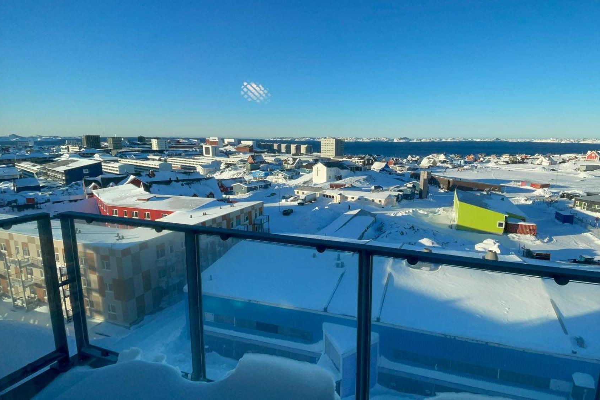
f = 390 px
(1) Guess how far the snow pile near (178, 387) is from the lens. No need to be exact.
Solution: The snow pile near (178, 387) sits about 7 feet away.
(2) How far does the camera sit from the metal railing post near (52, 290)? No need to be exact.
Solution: Somewhere near 8 feet.
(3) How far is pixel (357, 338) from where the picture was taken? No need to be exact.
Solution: I'd estimate 7 feet.
